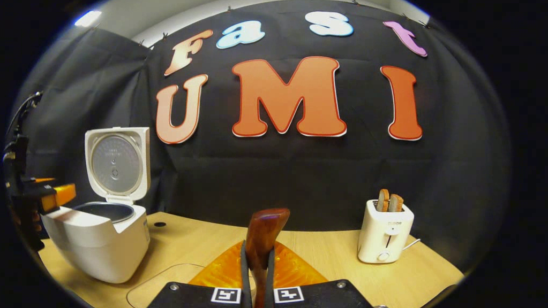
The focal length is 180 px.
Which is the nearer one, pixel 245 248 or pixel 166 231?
pixel 245 248

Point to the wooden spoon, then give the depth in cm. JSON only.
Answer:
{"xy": [261, 247], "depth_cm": 10.2}

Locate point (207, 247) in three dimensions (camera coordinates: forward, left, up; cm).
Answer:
(46.1, 21.5, -35.6)

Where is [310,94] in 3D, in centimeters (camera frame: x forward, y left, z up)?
(55.3, -13.1, 23.4)

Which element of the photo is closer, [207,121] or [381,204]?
[381,204]

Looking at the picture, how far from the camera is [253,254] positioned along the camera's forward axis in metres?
0.102

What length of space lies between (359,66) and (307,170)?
0.499 meters

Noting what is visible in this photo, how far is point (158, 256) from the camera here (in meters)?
0.346

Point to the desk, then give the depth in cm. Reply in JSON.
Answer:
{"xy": [328, 258], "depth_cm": 41.3}

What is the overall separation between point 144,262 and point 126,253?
0.138 m

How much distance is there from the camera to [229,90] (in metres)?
0.615

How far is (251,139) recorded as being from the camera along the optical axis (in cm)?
60.5

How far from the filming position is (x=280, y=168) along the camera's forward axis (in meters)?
0.594

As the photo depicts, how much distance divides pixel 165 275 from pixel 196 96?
740 mm

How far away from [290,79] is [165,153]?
0.675 meters

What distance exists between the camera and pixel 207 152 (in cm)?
64.2

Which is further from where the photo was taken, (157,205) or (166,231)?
(157,205)

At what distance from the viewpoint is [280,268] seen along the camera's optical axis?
8.6 cm

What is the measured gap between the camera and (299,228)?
603 millimetres
